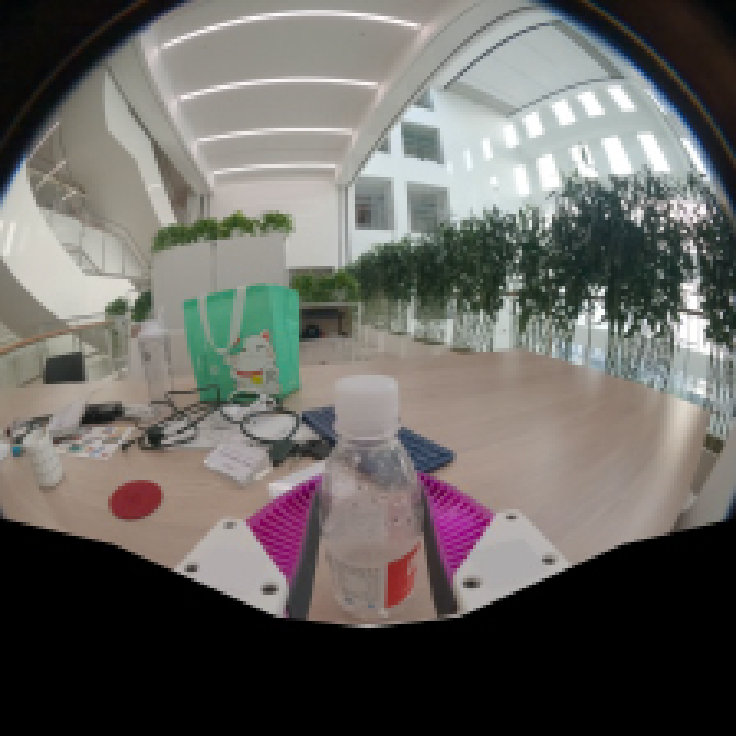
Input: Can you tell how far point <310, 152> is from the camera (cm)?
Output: Approx. 555 centimeters.
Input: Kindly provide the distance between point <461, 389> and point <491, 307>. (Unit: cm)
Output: Approx. 218 centimeters.
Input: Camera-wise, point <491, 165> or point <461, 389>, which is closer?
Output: Point <461, 389>.
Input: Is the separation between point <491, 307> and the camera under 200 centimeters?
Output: Nope.
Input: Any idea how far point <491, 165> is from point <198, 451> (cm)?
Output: Approx. 590 centimeters.
